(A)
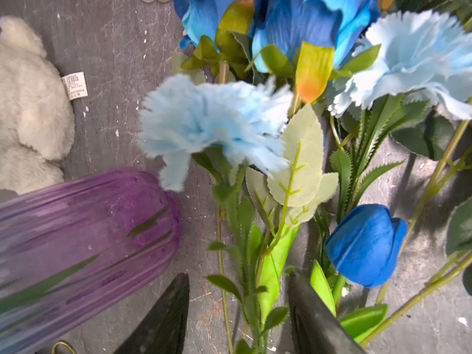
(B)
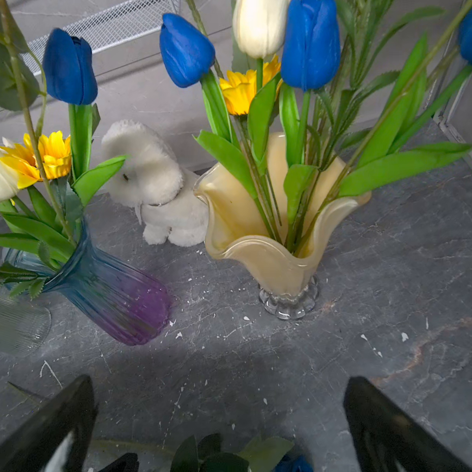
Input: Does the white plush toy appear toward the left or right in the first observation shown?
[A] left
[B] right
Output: [A] left
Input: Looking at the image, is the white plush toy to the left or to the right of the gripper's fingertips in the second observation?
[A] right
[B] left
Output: [B] left
